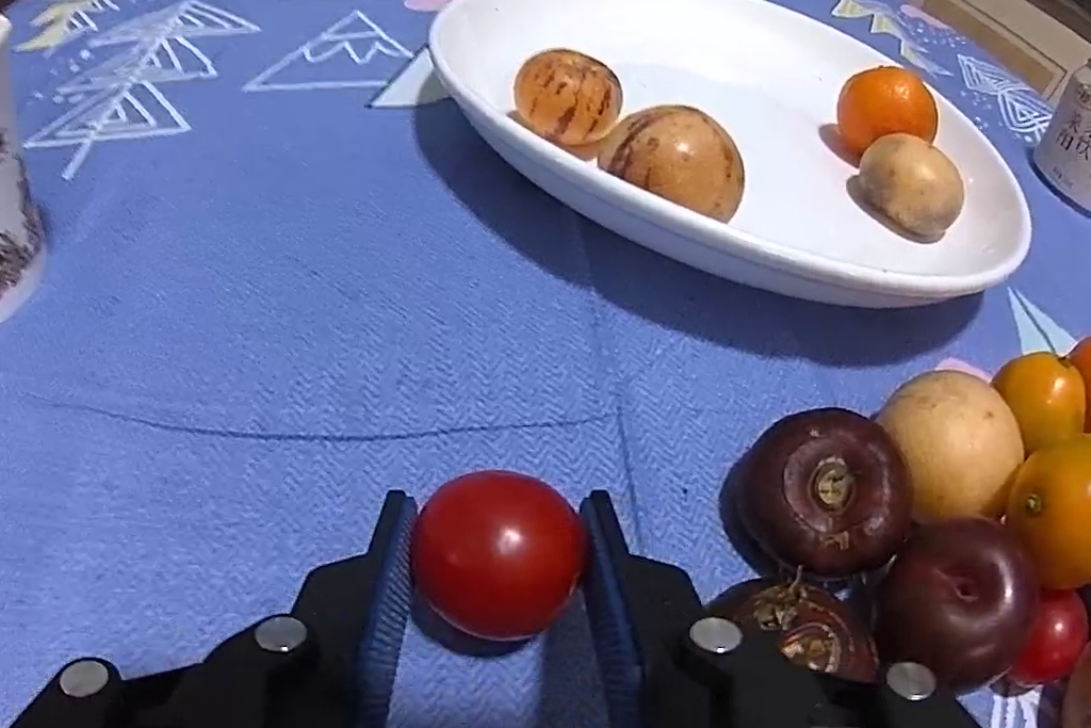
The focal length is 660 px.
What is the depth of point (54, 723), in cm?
5.5
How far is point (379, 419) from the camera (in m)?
0.154
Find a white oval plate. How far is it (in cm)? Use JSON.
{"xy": [730, 257], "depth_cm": 15.8}
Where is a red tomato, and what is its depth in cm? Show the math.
Location: (498, 552)
Edge pixels: (416, 528), (578, 582)
Span in pixels = sqrt((578 - 416)**2 + (582 - 528)**2) = 171 px
True span ~ 2.9 cm
Depth = focal length * true span / span in pixels = 660 * 2.9 / 171 = 11.2 cm
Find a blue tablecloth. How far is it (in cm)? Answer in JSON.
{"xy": [250, 395], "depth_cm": 15.5}
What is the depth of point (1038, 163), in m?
0.308
